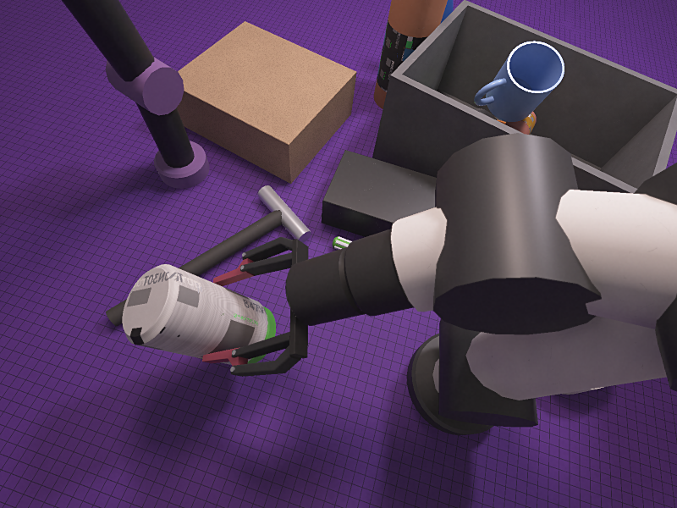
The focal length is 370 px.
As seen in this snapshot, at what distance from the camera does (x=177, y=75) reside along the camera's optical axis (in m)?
0.475

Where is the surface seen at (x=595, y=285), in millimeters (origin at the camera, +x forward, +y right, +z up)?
(200, 139, -17)

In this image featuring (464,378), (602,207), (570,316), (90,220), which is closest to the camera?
(602,207)

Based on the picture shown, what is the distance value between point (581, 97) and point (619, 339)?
22.98 inches

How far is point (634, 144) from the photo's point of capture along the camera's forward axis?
61.4 cm

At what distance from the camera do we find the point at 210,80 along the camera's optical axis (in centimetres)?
61.1

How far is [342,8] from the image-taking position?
2.959 feet

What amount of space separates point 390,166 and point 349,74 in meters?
0.191

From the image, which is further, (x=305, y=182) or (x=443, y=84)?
(x=443, y=84)

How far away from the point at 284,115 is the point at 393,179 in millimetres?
201

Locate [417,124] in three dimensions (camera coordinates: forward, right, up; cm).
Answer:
(56.9, 12.2, 20.0)

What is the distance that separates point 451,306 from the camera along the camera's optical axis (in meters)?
0.240

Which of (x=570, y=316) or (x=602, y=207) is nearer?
(x=602, y=207)

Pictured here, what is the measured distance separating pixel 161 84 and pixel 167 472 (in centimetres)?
46.8

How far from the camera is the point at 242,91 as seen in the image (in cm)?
60.3

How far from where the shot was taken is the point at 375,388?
0.491 m

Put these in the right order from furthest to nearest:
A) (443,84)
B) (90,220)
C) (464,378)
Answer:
1. (443,84)
2. (90,220)
3. (464,378)

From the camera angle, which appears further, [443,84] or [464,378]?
[443,84]

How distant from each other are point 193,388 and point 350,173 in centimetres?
37.7

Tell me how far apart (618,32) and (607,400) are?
94.8 centimetres

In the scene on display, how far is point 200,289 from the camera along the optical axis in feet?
1.148

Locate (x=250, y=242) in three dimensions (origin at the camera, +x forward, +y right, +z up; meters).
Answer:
(0.564, -0.135, 0.017)

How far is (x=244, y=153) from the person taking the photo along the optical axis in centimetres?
64.4
